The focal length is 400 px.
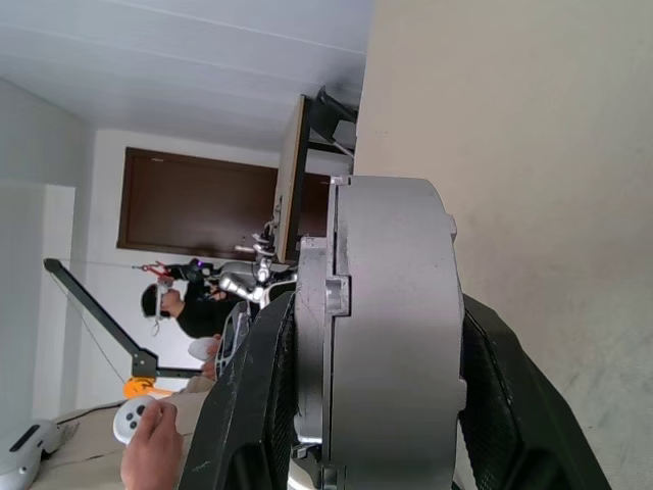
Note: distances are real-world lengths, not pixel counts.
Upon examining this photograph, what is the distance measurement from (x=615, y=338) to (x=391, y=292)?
5.13 inches

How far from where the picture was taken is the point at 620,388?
14.9 centimetres

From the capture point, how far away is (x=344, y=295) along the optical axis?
0.237ft

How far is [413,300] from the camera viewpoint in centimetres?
7.3

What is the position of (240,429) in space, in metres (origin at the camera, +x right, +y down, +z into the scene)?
(-0.012, 0.028, 0.061)

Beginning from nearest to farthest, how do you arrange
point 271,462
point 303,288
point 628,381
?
point 271,462 → point 303,288 → point 628,381

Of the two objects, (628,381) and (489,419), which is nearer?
(489,419)

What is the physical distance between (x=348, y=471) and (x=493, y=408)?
0.027 metres

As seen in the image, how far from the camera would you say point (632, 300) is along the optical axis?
14.9cm

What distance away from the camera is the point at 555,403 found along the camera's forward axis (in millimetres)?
65

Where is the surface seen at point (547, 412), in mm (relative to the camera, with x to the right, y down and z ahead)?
(36, 27, 64)

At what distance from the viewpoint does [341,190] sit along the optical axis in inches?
3.46

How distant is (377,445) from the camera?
7.1 cm

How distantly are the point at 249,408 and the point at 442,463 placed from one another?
0.036 m

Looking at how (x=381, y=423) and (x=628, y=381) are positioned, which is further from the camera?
(x=628, y=381)

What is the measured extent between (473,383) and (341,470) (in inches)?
1.14

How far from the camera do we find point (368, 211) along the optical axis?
83 millimetres

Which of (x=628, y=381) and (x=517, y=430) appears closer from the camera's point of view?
(x=517, y=430)

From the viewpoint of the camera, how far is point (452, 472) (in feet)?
0.234

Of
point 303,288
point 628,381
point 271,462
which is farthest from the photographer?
point 628,381

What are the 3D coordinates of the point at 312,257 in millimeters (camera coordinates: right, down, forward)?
(-2, 3, 90)

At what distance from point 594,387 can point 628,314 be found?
0.106 ft
